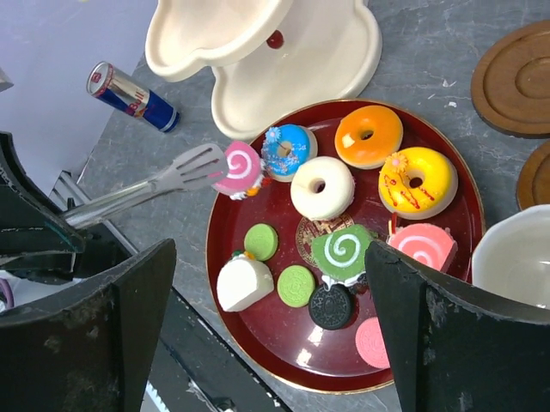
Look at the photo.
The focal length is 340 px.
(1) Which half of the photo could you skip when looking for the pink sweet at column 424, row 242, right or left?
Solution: Left
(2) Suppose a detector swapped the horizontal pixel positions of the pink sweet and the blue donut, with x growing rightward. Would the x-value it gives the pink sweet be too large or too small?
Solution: Too small
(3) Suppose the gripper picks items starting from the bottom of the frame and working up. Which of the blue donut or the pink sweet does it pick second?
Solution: The blue donut
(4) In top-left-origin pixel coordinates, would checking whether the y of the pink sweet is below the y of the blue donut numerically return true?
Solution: No
